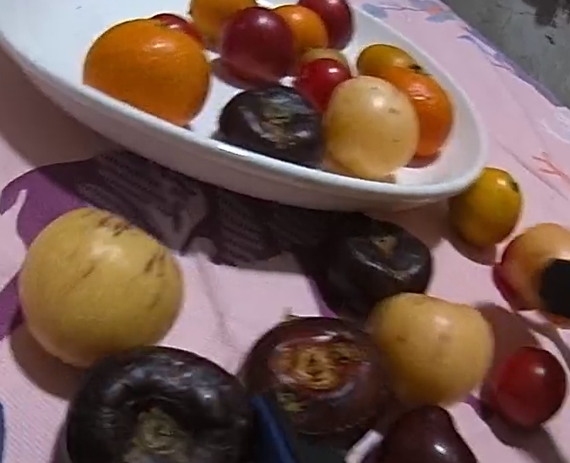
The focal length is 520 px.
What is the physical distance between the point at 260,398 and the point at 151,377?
2.5cm

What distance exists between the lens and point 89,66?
0.167m

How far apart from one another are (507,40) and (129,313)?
1787 mm

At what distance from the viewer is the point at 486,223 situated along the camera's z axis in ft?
0.734

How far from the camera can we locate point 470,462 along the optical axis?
0.128 meters

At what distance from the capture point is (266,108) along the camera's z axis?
0.649ft

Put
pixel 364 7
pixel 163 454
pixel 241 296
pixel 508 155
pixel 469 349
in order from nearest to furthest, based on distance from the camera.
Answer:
pixel 163 454 < pixel 469 349 < pixel 241 296 < pixel 508 155 < pixel 364 7

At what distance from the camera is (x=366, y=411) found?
0.128 m

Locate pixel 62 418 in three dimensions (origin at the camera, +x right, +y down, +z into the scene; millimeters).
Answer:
(-54, 47, 115)

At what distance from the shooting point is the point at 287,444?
9.6 cm

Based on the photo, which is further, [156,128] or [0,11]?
[0,11]

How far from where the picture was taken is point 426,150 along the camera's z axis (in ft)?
0.814

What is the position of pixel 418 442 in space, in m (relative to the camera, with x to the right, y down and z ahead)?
(0.038, 0.053, 0.127)

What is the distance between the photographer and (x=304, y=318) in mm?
146

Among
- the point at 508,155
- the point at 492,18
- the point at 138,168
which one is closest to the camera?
the point at 138,168

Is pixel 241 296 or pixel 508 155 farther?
pixel 508 155

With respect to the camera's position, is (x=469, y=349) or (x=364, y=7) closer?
(x=469, y=349)

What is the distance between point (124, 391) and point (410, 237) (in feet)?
0.410

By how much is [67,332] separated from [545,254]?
0.519 ft

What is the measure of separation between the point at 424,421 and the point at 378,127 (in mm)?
119

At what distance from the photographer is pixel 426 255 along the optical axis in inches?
7.31

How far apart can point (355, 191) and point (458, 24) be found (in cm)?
44.3

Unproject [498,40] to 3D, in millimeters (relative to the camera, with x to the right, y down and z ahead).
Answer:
(768, -635, 1593)
